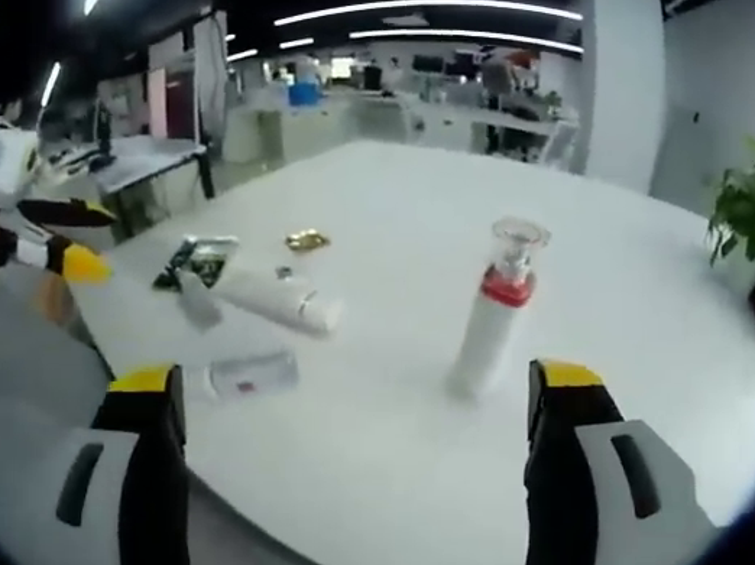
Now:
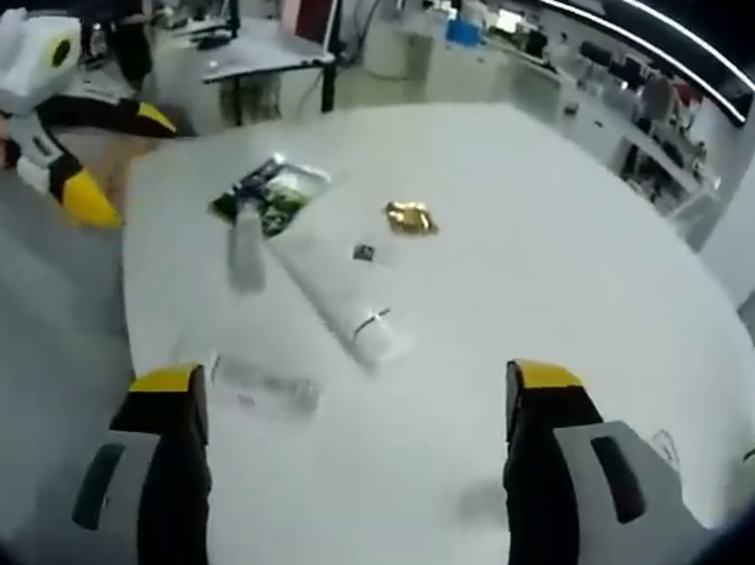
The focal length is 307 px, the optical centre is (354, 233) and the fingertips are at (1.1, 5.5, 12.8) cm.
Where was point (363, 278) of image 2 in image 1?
[290, 286]
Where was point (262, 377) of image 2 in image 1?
[249, 360]
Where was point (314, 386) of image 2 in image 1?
[290, 355]
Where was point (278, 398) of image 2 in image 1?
[270, 369]
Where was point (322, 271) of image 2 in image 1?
[259, 291]
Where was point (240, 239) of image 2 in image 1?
[190, 294]
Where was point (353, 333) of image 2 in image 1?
[298, 314]
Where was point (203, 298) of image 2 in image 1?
[177, 343]
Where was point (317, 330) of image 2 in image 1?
[272, 328]
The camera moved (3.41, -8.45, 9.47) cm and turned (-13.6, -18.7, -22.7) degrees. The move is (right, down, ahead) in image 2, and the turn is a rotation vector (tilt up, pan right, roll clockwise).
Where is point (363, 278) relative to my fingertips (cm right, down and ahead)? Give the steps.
Match in image 1: (290, 286)
Lens distortion: small
With the camera's turn undone = (290, 286) rotated by (13.6, 18.7, 22.7) degrees = (388, 205)
Parallax in y = 205 − 278 = -73 px
Pixels from centre = 205 − 233 = -28 px
Depth = (focal length × move down − pixels from centre × move ahead) ÷ parallax = (307 × (-8.45) − (-28) × 9.47) ÷ (-73) = (-2594.15 − (-265.16)) ÷ (-73) = -2328.99 ÷ (-73) = 31.9 cm
Right of the camera = (x − centre x) × depth ÷ focal length = (363 − 354) × 31.9 ÷ 307 = 0.9 cm
Down from the camera = (y − centre y) × depth ÷ focal length = (278 − 233) × 31.9 ÷ 307 = 4.7 cm
Offset = (right, down, depth) − fingertips = (0.9, 4.7, 31.9) − (1.1, 5.5, 12.8) = (-0.2, -0.8, 19.1) cm
Between the fingers? no
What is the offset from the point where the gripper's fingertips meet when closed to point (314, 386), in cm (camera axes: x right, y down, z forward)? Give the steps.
Match in image 1: (290, 355)
Lens distortion: noticeable, but triangulation still works here
With the camera's turn undone = (290, 355) rotated by (13.6, 18.7, 22.7) degrees = (365, 263)
Parallax in y = 263 − 386 = -123 px
Pixels from centre = 263 − 233 = 30 px
Depth = (focal length × move down − pixels from centre × move ahead) ÷ parallax = (307 × (-8.45) − 30 × 9.47) ÷ (-123) = (-2594.15 − 284.1) ÷ (-123) = -2878.25 ÷ (-123) = 23.4 cm
Right of the camera ≈ -3.4 cm
Down from the camera ≈ 13.0 cm
Offset = (right, down, depth) − fingertips = (-3.4, 13.0, 23.4) − (1.1, 5.5, 12.8) = (-4.5, 7.5, 10.6) cm
Between the fingers? no
